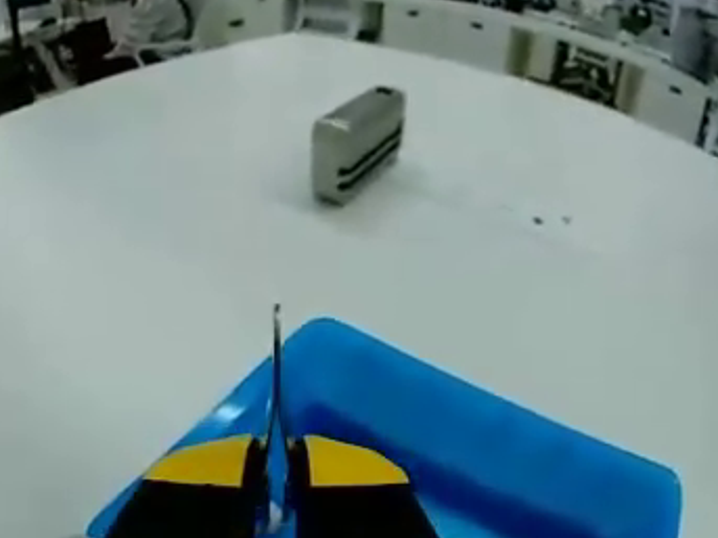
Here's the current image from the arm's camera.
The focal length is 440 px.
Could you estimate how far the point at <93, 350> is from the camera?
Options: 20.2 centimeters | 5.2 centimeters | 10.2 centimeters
20.2 centimeters
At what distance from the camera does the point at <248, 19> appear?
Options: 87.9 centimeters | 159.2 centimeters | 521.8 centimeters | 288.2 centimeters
288.2 centimeters
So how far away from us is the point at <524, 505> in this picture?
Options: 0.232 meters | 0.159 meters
0.159 meters
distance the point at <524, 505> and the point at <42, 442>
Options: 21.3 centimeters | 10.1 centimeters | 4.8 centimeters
21.3 centimeters
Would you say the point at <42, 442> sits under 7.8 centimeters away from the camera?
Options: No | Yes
No
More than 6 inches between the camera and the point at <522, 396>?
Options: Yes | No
Yes
